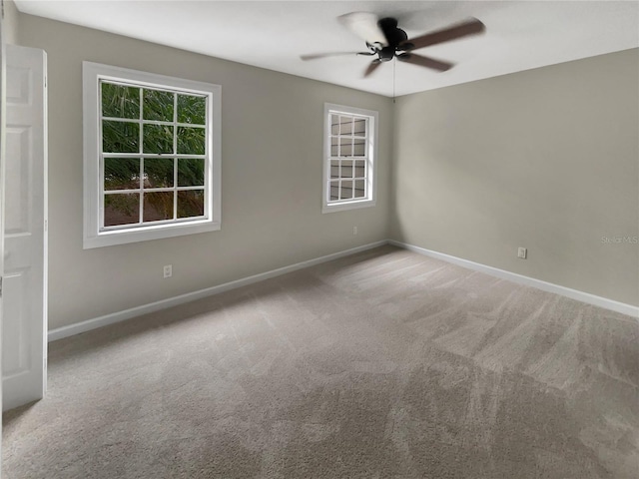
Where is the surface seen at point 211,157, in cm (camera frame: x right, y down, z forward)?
(-111, -84, 374)

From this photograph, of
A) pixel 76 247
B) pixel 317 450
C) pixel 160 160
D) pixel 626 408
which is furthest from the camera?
pixel 160 160

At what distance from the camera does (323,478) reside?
1.68m

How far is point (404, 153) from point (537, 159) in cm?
199

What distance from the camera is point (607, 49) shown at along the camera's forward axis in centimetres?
341

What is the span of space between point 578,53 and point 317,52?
253cm

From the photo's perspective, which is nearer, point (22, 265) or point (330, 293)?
point (22, 265)

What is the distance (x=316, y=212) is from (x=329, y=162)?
76 cm

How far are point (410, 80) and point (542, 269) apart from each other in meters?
2.79

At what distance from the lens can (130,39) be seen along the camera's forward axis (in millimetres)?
3117

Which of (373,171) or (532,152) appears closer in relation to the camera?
(532,152)

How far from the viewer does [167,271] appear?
3.55 metres

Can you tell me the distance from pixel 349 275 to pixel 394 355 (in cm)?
188

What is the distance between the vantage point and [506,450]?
6.08 ft

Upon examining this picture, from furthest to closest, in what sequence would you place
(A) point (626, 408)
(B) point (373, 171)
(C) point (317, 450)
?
(B) point (373, 171) → (A) point (626, 408) → (C) point (317, 450)

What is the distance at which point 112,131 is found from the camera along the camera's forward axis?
3.25 meters

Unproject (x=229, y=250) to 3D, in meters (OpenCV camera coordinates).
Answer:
(-0.99, 0.13, 4.02)

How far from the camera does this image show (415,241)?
5723 mm

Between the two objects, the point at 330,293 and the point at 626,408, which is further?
the point at 330,293

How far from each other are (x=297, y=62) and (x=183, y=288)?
263 centimetres

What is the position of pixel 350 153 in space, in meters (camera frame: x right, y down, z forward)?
(0.50, -1.37, 5.80)

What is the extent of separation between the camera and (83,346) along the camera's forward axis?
111 inches

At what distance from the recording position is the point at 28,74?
80.7 inches
